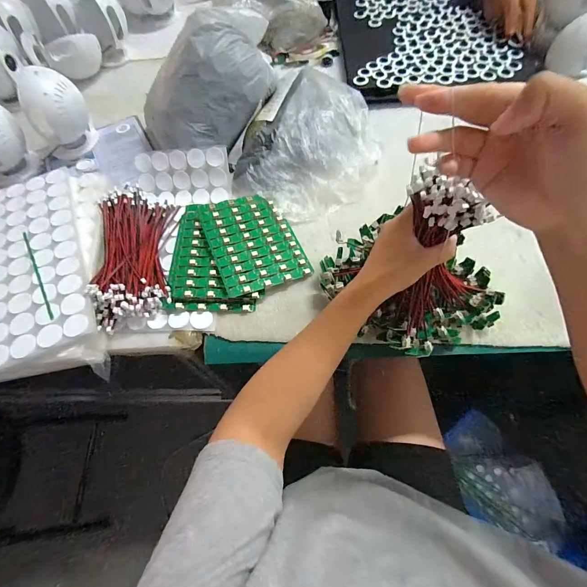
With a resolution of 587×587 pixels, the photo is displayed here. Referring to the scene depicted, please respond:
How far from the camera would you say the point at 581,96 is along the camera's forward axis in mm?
159

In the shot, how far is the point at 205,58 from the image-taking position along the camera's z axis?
1.473 ft

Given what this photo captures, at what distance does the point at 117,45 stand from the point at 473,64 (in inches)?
29.48

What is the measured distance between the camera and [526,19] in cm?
61.0

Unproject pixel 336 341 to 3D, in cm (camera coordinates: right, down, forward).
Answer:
(4.8, 5.3, 35.3)

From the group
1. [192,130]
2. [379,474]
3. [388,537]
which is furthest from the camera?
[192,130]

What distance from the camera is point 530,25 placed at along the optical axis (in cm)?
61.1

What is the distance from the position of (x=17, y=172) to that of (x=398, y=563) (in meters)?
0.820

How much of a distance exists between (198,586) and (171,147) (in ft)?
1.751

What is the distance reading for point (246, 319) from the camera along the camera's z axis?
0.422 meters

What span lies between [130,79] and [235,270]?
2.060 ft

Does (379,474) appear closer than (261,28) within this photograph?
Yes

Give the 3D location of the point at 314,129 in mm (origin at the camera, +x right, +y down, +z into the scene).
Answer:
(32, -259, 491)

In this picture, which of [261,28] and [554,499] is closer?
[261,28]

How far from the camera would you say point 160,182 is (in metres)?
0.514

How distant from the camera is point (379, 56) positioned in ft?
2.091

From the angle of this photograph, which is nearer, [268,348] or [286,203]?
[268,348]

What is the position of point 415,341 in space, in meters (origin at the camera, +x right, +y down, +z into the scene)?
(0.145, 0.058, 0.379)

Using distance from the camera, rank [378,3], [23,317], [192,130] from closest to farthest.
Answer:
[23,317] → [192,130] → [378,3]

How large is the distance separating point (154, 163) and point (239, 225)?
0.193 m

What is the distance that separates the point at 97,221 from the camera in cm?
45.2

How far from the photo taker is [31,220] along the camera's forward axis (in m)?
0.438

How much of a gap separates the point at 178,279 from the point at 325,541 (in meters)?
0.338
